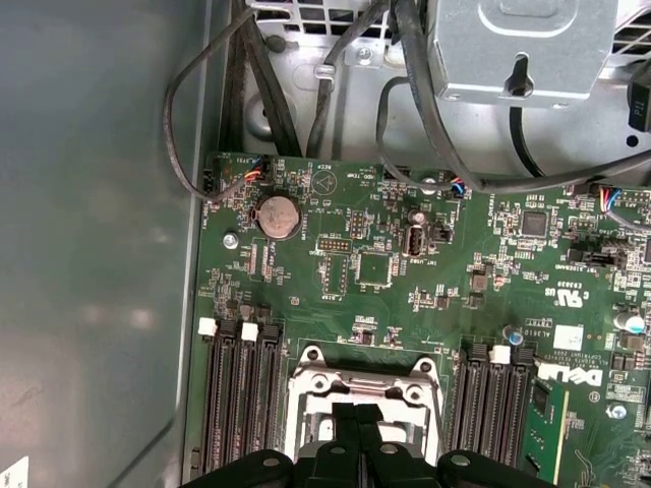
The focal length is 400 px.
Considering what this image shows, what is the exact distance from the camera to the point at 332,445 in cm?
10.8

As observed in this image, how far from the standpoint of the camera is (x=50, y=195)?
106mm

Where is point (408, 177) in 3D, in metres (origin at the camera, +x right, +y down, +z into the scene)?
(0.040, -0.035, 0.194)

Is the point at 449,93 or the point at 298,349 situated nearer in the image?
the point at 449,93

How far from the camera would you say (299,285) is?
20.1 cm

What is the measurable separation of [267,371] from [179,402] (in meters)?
0.05

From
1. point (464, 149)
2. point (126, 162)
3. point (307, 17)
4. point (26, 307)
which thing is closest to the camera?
point (26, 307)

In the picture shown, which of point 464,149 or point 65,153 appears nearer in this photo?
point 65,153

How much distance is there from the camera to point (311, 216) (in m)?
0.20

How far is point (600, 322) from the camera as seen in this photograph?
191 mm

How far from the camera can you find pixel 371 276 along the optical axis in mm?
198

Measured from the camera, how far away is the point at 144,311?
0.529 ft

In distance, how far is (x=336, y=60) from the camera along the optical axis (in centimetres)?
20.7

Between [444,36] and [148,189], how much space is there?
0.383 feet

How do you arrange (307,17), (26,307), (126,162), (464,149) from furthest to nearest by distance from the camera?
1. (464,149)
2. (307,17)
3. (126,162)
4. (26,307)

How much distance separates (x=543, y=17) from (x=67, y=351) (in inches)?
6.51

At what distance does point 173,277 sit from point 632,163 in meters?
0.21

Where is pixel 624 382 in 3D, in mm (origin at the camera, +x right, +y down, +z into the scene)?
(144, 64, 192)

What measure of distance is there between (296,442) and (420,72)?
0.18 m

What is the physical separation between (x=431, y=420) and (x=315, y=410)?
0.187 ft

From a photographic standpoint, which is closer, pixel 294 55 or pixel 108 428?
pixel 108 428

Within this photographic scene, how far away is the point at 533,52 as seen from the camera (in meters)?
0.11

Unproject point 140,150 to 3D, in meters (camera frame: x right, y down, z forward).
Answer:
(-0.068, -0.036, 0.147)
